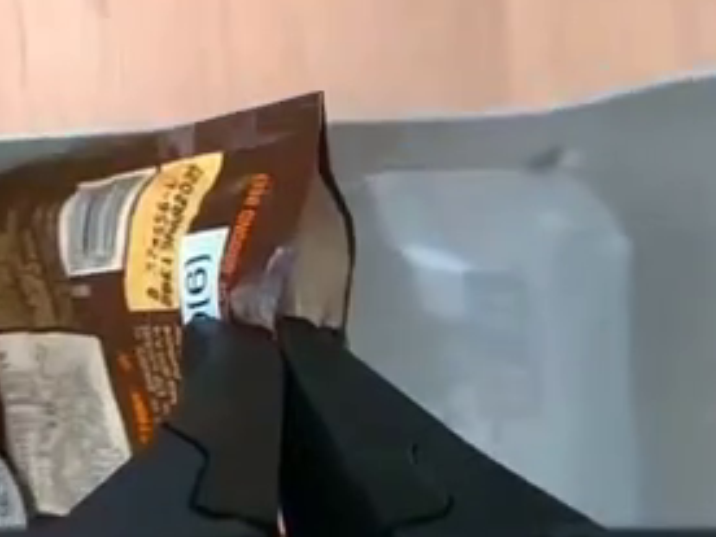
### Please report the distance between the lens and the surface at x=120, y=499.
About 6.1 centimeters

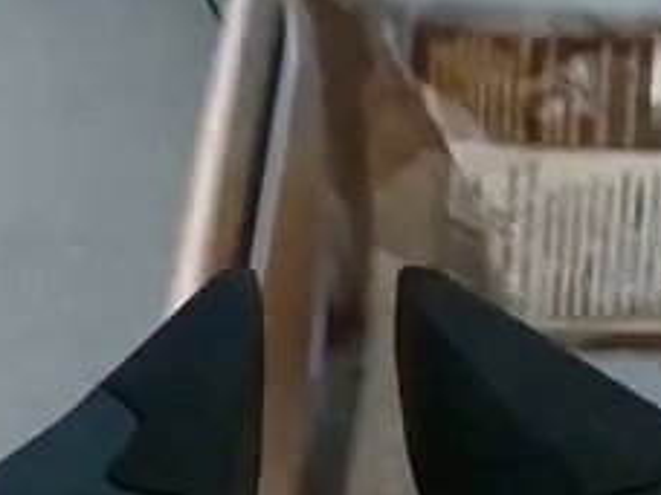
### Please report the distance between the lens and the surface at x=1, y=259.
About 111.5 centimeters

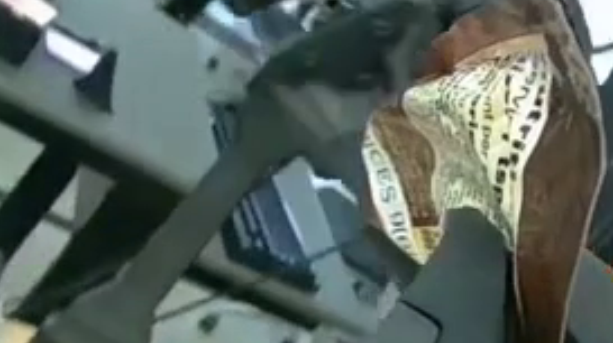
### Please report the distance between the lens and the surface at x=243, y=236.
About 102.3 centimeters

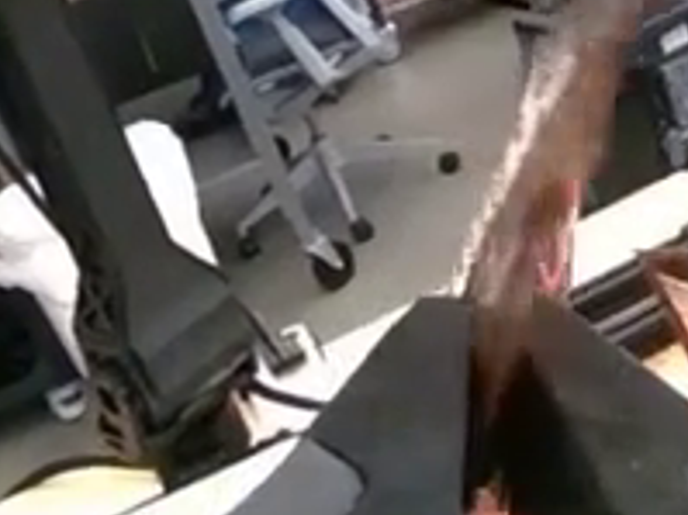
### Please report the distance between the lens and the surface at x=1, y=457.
About 254.7 centimeters

